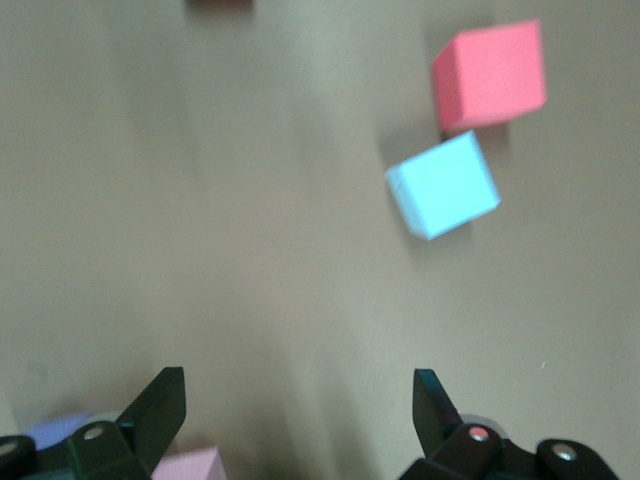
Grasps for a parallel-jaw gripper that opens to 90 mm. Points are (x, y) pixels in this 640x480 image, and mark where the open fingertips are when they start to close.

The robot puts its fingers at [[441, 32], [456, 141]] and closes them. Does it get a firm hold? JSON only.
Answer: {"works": false, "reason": "blocked"}

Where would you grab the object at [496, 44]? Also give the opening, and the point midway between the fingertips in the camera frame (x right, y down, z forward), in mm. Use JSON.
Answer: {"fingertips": [[484, 27], [486, 135]], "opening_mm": 86, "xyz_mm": [133, -133, 316]}

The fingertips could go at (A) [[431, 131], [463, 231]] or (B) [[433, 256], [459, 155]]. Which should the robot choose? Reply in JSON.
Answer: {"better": "A", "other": "finger_hits_object"}

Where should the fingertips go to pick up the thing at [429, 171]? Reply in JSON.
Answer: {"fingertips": [[407, 146], [471, 225]]}

